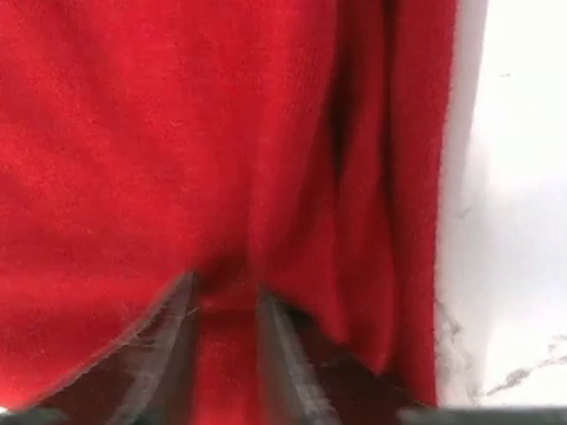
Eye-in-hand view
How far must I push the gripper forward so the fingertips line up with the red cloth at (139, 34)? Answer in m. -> 0.030
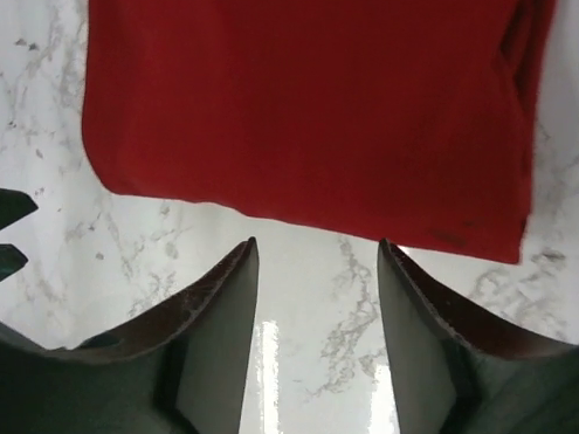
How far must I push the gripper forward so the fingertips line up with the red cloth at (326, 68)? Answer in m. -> 0.074
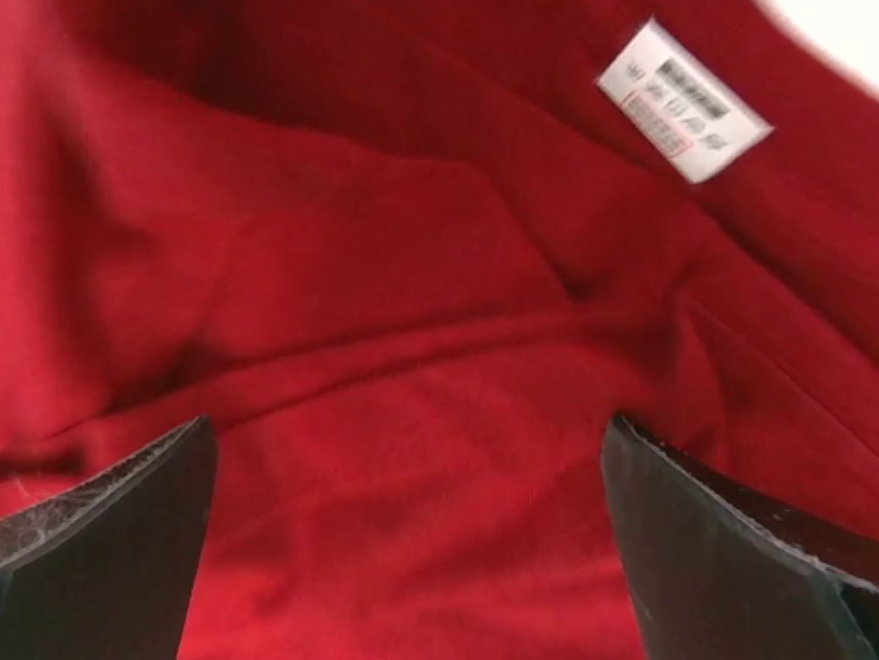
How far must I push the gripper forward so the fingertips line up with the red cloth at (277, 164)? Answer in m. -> 0.040
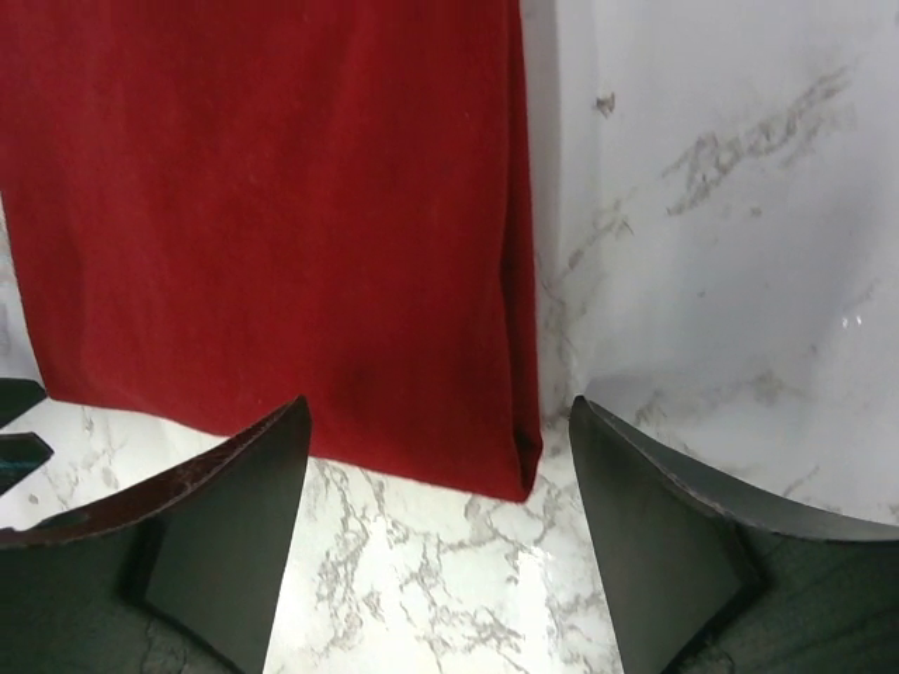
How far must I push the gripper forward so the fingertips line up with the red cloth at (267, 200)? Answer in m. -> 0.060
